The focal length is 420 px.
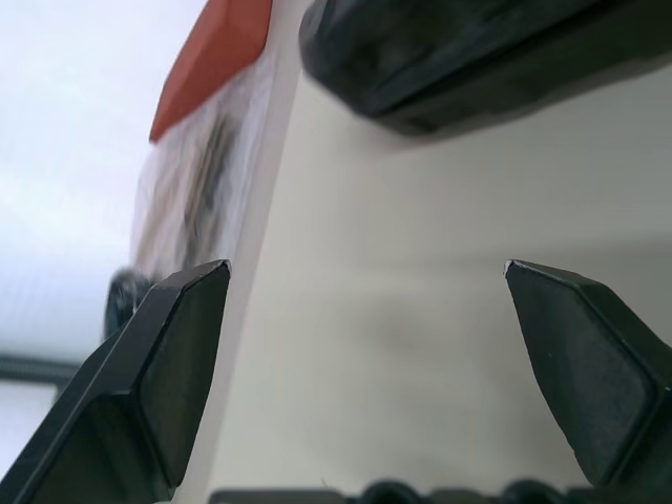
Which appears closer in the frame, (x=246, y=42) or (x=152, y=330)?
(x=152, y=330)

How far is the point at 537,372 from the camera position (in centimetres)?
8.9

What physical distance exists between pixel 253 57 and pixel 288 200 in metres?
0.237

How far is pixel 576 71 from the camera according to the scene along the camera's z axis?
0.382 feet

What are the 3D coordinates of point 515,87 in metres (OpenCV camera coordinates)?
(0.058, -0.054, 0.132)

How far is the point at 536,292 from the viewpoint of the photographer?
0.290 feet

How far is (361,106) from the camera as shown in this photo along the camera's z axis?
0.172 metres

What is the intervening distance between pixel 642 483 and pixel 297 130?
24.6 centimetres

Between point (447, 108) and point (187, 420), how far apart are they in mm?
132

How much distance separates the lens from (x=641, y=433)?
61mm

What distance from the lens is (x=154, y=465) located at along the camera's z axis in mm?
65

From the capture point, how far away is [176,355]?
0.223 feet

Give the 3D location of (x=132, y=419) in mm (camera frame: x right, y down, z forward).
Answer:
(-29, 24, 59)

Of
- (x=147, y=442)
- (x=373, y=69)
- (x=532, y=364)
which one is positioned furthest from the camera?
(x=373, y=69)

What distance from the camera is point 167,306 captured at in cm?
7.0

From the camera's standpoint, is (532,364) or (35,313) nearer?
(532,364)

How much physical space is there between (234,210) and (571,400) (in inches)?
10.69
